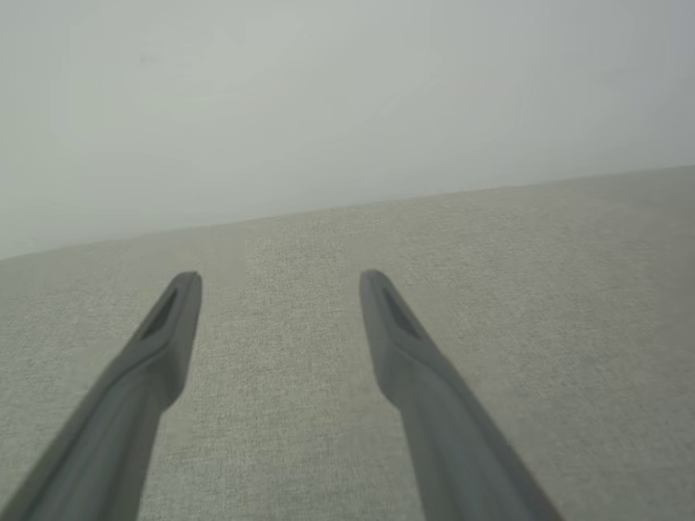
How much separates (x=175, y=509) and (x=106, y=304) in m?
0.190

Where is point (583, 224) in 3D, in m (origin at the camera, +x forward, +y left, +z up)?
(0.362, -0.200, 0.031)

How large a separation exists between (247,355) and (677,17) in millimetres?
738

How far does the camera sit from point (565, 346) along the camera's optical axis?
0.244 m

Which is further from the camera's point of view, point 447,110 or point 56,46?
point 447,110

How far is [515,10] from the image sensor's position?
538 millimetres

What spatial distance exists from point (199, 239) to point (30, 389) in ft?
0.662

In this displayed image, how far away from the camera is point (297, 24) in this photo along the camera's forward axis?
49.3 cm

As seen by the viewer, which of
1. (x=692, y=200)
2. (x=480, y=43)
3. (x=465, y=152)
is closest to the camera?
(x=692, y=200)

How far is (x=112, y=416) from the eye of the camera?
6.4 cm

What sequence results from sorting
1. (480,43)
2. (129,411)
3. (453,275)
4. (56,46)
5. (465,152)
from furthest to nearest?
(465,152)
(480,43)
(56,46)
(453,275)
(129,411)

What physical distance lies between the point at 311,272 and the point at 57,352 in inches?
7.57

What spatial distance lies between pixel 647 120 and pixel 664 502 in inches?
26.05

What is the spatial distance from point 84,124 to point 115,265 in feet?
0.904

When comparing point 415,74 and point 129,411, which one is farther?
point 415,74

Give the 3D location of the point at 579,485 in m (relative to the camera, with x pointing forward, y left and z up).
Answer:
(0.182, -0.099, -0.097)

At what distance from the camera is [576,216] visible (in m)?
0.377

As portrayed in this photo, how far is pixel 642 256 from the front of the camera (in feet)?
1.034

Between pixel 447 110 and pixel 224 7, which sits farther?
pixel 447 110

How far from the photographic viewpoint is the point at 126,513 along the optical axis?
2.44 inches

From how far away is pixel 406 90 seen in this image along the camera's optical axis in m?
0.562

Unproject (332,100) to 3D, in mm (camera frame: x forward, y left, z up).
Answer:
(549, 21, 221)

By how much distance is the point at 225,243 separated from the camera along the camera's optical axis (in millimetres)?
379
